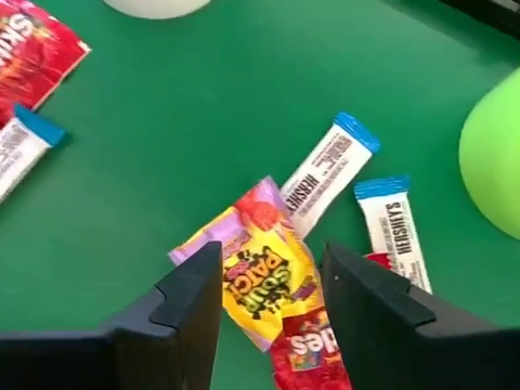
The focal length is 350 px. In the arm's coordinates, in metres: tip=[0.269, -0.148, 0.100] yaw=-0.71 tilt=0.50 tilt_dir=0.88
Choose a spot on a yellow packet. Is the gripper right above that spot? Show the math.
Yellow packet: pixel (261, 273)
Where the gripper would land: (262, 252)
Gap right in the image ≈ -0.001 m
Gap up in the image ≈ -0.011 m
Image right, in the arm's axes = (cos(yaw), sin(yaw)) = (cos(-0.71), sin(-0.71)) = (0.758, -0.652)
Image up, in the arm's axes = (-sin(yaw), cos(yaw)) = (0.652, 0.758)
Move = gap right · image right + gap up · image up = -0.001 · (0.758, -0.652) + (-0.011) · (0.652, 0.758) = (-0.008, -0.008) m
Goal = tip + move = (0.269, -0.148) + (-0.008, -0.008) = (0.261, -0.156) m
Distance to move = √((-0.008)² + (-0.008)²) = 0.011 m
Lined up (within 0.02 m)? 0.011 < 0.02, so yes
